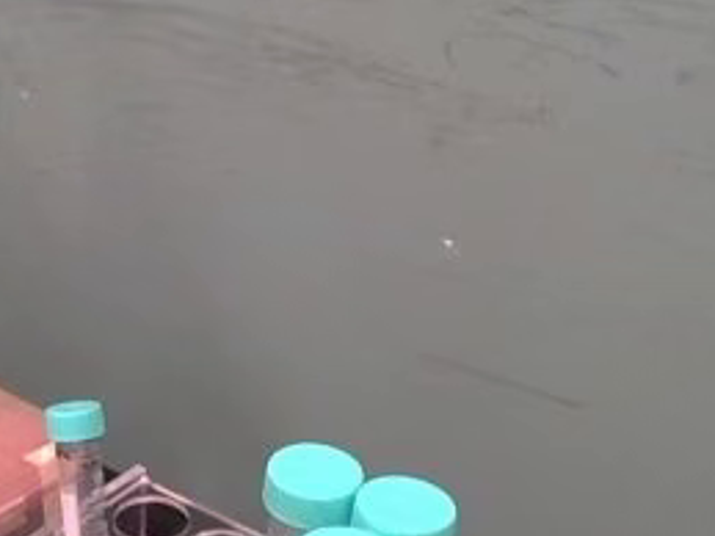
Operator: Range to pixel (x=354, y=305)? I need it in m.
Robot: 0.810 m
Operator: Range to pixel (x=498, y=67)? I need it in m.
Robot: 0.696 m
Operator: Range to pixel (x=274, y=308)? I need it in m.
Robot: 0.851 m
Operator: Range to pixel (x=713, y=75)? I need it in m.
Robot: 0.633 m
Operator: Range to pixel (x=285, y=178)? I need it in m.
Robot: 0.807 m
